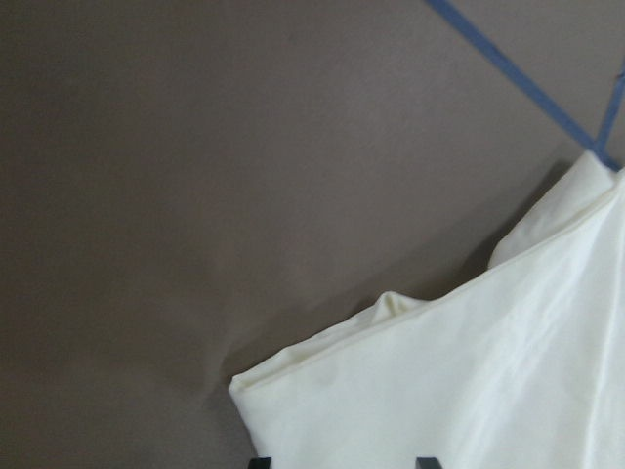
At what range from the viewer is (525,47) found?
25.9cm

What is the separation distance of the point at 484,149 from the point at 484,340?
10.4 cm

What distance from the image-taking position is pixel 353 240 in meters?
0.217

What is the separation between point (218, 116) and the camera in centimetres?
18.9

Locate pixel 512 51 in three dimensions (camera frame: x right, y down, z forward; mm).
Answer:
(112, -104, 254)

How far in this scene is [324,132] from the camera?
0.689 ft

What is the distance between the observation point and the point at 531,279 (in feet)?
0.847

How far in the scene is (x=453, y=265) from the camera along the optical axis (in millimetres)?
244

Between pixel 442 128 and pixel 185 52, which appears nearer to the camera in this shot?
pixel 185 52

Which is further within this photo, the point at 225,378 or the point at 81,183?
the point at 225,378

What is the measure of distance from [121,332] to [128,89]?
94 millimetres

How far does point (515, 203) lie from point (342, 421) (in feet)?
0.506

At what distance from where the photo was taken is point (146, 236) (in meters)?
0.180

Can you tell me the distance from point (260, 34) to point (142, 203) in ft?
0.287

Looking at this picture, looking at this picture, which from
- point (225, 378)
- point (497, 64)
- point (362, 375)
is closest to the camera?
point (225, 378)

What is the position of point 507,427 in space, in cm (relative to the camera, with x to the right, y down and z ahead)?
(11.1, 10.9, 26.0)

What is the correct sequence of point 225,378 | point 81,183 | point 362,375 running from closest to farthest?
point 81,183, point 225,378, point 362,375

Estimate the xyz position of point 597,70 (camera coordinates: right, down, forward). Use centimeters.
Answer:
(17.9, -10.5, 28.5)

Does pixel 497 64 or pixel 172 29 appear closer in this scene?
pixel 172 29

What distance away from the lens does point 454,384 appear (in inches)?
9.47

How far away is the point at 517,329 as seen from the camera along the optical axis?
257 millimetres

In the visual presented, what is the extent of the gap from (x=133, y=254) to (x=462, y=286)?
163 mm

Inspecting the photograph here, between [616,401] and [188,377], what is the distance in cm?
28.0
